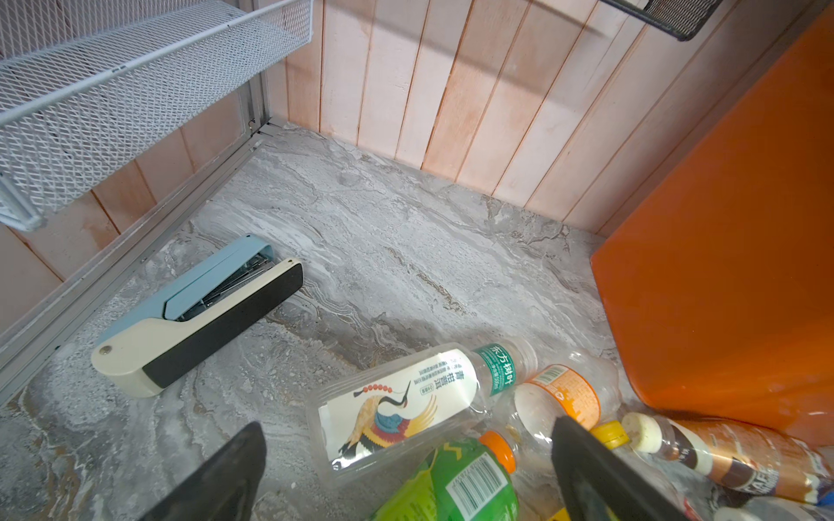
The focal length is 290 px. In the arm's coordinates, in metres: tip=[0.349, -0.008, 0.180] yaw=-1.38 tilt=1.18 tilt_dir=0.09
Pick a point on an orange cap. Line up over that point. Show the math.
Orange cap: at (496, 443)
Where the gripper would land: (351, 495)
Offset right in the picture: about 0.102 m
Offset up in the picture: about 0.026 m
Picture right, in the arm's axes = (cos(yaw), sin(yaw)) = (cos(-1.38), sin(-1.38)) = (0.190, -0.982)
Picture up, in the arm's axes = (-sin(yaw), cos(yaw)) = (0.982, 0.190)
Move = offset right * picture right + offset up * picture up = 0.102 * (0.190, -0.982) + 0.026 * (0.982, 0.190) = (0.045, -0.095) m
Target = tip + move = (0.349, -0.008) + (0.045, -0.095) = (0.394, -0.103) m
Length of the move = sqrt(0.045^2 + (-0.095)^2) = 0.105 m
Lined up to begin with (within 0.02 m)? 0.105 >= 0.02, so no
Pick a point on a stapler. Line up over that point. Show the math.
Stapler: at (172, 331)
Where the gripper would land: (351, 495)
Offset right in the picture: about -0.145 m
Offset up in the picture: about 0.086 m
Picture right, in the arm's axes = (cos(yaw), sin(yaw)) = (cos(-1.38), sin(-1.38)) = (0.190, -0.982)
Picture up, in the arm's axes = (-sin(yaw), cos(yaw)) = (0.982, 0.190)
Move = offset right * picture right + offset up * picture up = -0.145 * (0.190, -0.982) + 0.086 * (0.982, 0.190) = (0.057, 0.159) m
Target = tip + move = (0.349, -0.008) + (0.057, 0.159) = (0.406, 0.151) m
Length of the move = sqrt(0.057^2 + 0.159^2) = 0.169 m
Lined up to begin with (within 0.02 m)? 0.169 >= 0.02, so no
